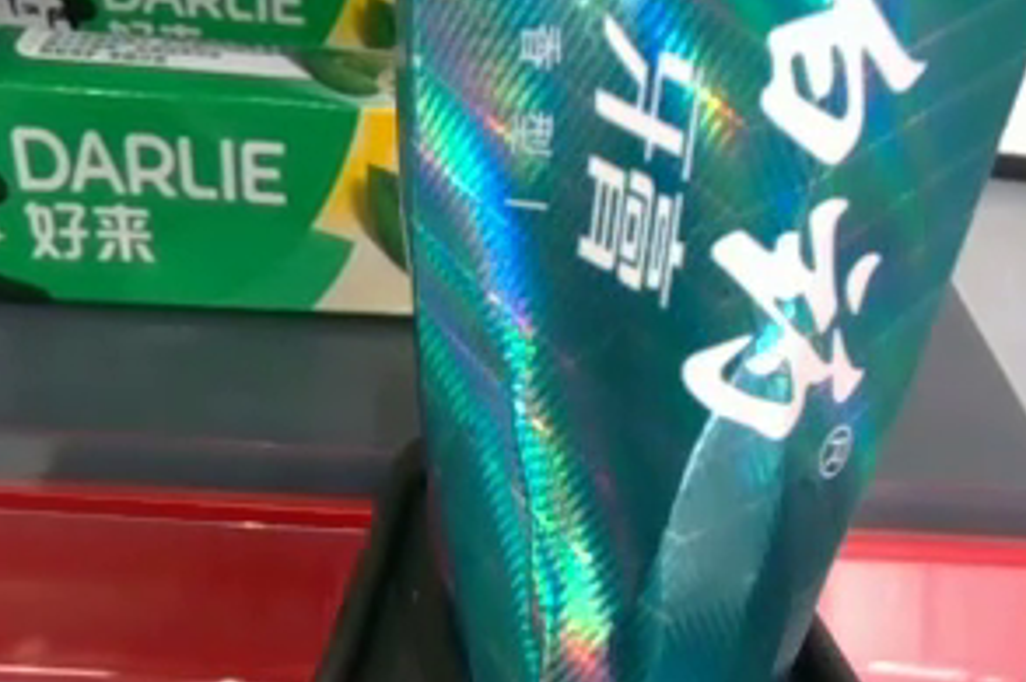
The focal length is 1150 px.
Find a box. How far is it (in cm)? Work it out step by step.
Location: (82, 169)
Edge pixels: (111, 304), (121, 35)
Apparent size = √((121 − 111)² + (304 − 35)²) = 269 px
Real size ≈ 5.5 cm
Distance = focal length × real size / apparent size = 1150 × 5.5 / 269 = 23.5 cm
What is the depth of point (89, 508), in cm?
21.3
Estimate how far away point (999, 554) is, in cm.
22.7
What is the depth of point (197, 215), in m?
0.240
